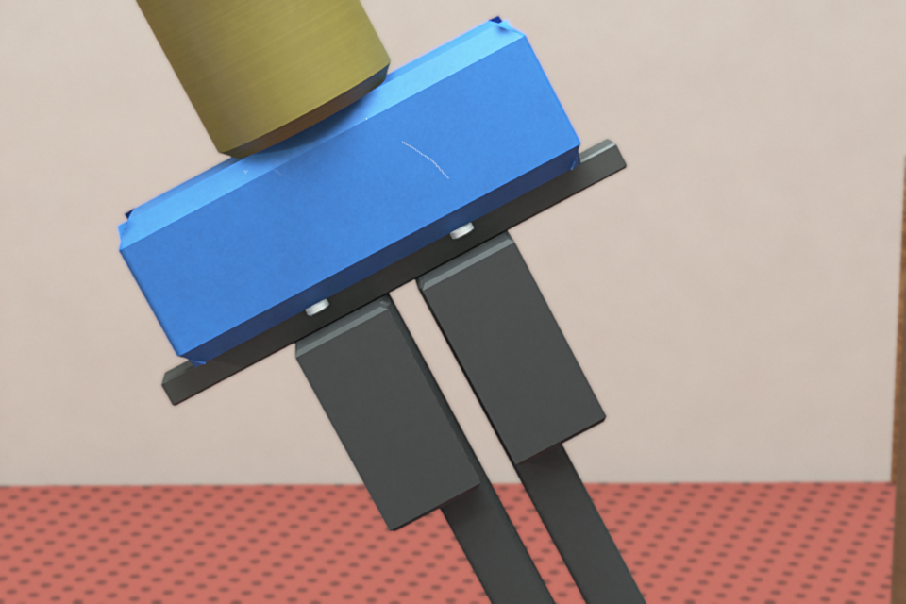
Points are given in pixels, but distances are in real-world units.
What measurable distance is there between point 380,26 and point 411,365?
2.549 m

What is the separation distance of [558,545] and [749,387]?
2666 millimetres

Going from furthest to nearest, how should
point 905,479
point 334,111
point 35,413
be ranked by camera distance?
point 35,413 > point 905,479 > point 334,111

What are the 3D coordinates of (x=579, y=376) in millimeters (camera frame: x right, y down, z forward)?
(26, 15, 539)

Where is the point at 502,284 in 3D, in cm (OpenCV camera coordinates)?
(1.0, -0.4, 53.5)

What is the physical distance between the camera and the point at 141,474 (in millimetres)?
3237

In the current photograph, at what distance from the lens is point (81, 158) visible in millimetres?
3115

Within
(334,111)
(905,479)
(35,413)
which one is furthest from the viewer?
(35,413)

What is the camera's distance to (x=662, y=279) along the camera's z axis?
315.3 cm

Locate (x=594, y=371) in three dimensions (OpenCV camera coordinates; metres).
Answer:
(0.173, 0.085, 3.189)

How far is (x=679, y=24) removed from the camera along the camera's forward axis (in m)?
3.057

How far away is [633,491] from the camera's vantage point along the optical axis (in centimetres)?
320.6

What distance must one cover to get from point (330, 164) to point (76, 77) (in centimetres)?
259.9

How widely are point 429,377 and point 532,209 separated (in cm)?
4.1

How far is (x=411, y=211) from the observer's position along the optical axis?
0.534 metres

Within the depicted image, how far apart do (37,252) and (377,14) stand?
51.0cm

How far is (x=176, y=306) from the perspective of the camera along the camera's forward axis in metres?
0.534

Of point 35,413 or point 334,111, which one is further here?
point 35,413

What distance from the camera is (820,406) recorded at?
320.0 centimetres

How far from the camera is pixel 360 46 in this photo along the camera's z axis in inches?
20.89

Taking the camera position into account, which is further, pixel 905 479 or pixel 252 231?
pixel 905 479
